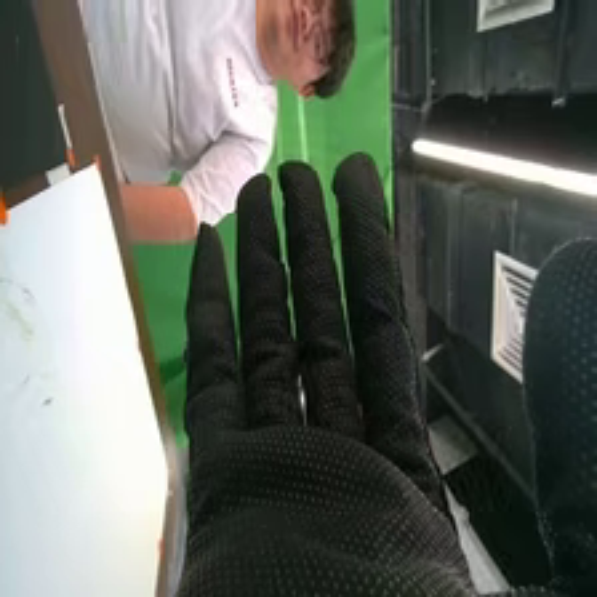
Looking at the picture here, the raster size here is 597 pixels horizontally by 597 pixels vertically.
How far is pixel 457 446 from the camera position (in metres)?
3.156

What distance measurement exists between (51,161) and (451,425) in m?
3.716

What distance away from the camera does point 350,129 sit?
146.0 centimetres

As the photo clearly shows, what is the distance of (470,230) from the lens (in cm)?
215.0

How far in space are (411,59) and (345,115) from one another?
4.558 ft

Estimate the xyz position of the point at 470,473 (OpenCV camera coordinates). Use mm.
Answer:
(1644, 967, 2905)

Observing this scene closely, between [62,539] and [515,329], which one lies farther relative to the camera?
[515,329]

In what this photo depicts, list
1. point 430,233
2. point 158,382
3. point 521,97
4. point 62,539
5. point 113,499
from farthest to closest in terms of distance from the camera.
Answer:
point 430,233 > point 521,97 > point 158,382 > point 113,499 > point 62,539

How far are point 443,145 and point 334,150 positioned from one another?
119.5cm

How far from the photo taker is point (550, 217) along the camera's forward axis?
165.6 cm

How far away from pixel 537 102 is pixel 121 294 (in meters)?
2.242

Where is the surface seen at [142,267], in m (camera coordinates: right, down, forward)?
(-0.726, -0.073, 1.374)

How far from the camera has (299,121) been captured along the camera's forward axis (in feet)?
4.648

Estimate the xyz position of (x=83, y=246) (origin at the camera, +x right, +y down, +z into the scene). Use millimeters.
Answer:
(-230, -29, 316)

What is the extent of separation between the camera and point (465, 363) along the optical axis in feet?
8.931

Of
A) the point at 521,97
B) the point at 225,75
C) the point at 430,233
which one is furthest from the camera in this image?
the point at 430,233

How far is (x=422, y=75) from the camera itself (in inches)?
94.78

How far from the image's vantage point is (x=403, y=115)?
104.30 inches

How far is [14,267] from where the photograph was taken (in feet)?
0.709

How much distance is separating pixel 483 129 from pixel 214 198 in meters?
2.075

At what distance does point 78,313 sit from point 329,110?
4.261 feet

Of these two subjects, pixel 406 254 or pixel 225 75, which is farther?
pixel 406 254
